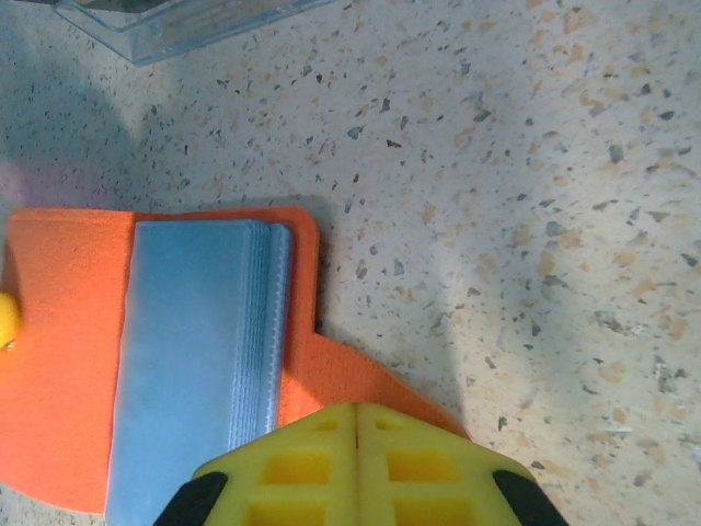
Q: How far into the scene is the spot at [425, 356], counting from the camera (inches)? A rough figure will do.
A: 4 inches
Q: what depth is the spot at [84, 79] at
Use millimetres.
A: 200 millimetres
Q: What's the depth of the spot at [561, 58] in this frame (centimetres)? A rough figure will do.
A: 8 centimetres
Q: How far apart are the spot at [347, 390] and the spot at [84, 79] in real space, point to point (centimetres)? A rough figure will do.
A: 20 centimetres
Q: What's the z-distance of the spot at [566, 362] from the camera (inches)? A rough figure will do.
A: 3 inches
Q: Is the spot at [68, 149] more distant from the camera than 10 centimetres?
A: yes
